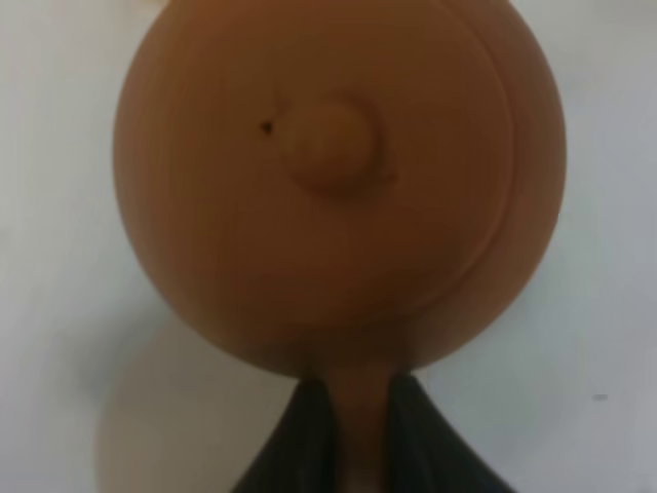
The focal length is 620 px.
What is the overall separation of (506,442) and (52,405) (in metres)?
0.181

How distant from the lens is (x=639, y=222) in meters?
0.270

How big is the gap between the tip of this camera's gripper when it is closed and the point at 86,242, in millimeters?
103

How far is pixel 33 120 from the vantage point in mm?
176

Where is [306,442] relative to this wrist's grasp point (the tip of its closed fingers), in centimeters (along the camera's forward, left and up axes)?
(-2.8, 0.6, 0.1)

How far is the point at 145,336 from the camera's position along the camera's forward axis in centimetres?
19.4

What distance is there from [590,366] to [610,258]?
0.161 ft

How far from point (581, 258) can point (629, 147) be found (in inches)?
1.97

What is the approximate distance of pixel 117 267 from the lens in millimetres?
188

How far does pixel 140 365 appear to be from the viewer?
194mm

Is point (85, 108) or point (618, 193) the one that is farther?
point (618, 193)

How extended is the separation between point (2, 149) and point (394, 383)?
130mm

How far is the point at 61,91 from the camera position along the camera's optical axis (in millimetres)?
177

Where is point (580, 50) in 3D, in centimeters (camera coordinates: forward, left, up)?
(24.6, -9.7, 7.6)

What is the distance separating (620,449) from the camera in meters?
0.293

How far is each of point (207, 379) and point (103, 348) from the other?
0.111ft

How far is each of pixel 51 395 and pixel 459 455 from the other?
143 mm

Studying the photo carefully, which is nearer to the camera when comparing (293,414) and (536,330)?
(293,414)

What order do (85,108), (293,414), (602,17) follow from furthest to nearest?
(602,17) → (85,108) → (293,414)

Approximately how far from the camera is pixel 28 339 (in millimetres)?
183

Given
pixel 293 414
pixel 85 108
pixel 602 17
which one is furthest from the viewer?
pixel 602 17

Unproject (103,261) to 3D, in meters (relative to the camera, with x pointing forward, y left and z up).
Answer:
(0.187, 0.068, -0.004)

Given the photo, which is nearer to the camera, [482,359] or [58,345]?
[58,345]

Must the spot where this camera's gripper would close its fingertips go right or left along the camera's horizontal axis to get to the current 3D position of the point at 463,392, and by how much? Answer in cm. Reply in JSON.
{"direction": "right", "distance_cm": 5.2}

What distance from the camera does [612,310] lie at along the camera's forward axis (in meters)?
0.275

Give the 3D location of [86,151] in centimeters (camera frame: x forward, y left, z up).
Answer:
(18.1, 7.0, 2.7)

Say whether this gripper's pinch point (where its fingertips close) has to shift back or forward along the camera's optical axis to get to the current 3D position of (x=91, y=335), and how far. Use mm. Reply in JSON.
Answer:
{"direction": "forward", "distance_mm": 68}
